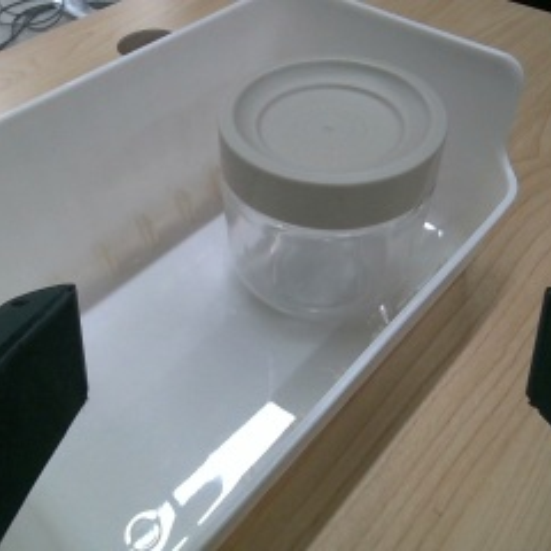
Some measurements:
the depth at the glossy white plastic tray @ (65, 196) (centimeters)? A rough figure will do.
Approx. 21cm.
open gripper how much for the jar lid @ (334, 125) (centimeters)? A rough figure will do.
Approx. 7cm.
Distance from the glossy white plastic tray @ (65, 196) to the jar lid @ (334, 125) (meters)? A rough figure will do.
Approx. 0.11m.
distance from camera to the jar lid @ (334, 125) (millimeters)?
Approx. 177mm.
